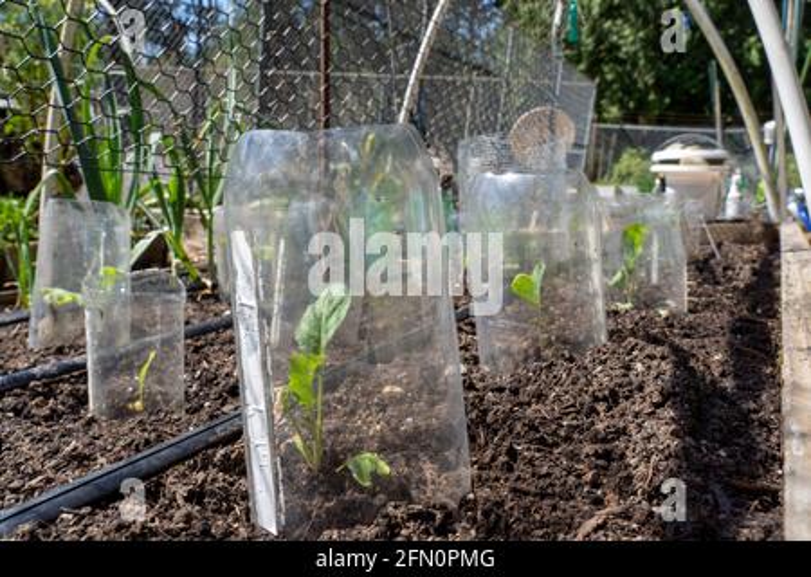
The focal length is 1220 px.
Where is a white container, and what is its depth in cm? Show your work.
Position in the image: (694, 172)
Endpoints: (667, 145), (719, 211)
Span in pixels = √((719 − 667)² + (211 − 145)²) = 84 px
Actual span ≈ 33.0 cm
Distance from the camera = focal length × actual span / span in pixels = 1220 × 33.0 / 84 = 479.3 cm
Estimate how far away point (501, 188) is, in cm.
217.9
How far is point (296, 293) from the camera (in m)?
1.404
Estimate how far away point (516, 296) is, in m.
2.108
